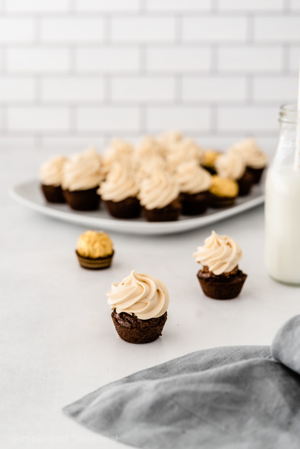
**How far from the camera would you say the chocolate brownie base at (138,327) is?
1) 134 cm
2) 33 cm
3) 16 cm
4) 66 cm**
4

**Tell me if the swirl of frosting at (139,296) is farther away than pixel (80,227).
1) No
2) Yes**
1

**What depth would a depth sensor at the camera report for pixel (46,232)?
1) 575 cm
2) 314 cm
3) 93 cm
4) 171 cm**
3

